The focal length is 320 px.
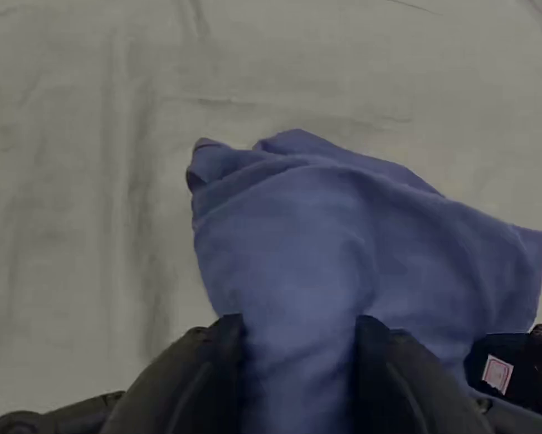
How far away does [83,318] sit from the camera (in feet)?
0.467

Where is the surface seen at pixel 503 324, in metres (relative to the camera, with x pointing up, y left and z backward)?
(-0.069, -0.136, -0.149)

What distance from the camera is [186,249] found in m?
0.164

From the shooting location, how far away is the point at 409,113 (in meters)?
0.227

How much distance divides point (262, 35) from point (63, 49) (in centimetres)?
17.3

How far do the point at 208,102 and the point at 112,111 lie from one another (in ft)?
0.220

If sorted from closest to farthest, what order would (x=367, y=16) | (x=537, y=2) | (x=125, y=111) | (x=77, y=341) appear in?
(x=77, y=341)
(x=125, y=111)
(x=367, y=16)
(x=537, y=2)

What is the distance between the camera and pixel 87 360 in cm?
13.5

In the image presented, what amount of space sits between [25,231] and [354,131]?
0.734ft

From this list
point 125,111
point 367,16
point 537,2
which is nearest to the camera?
point 125,111

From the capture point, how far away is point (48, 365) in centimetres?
12.9

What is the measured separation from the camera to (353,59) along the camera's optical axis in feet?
0.792

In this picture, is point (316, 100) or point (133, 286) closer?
point (133, 286)

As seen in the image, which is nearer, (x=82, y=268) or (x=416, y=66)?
(x=82, y=268)

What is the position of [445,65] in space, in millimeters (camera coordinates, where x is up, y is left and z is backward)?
(153, -177, -264)

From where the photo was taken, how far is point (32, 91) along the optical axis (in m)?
0.187

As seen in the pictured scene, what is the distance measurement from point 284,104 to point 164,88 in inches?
3.39

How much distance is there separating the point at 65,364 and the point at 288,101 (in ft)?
0.702

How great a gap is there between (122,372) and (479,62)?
17.02 inches

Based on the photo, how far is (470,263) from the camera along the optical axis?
148 millimetres

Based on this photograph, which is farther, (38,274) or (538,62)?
(538,62)

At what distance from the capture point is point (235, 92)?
209 millimetres

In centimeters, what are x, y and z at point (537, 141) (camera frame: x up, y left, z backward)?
(7.4, -28.1, -24.8)
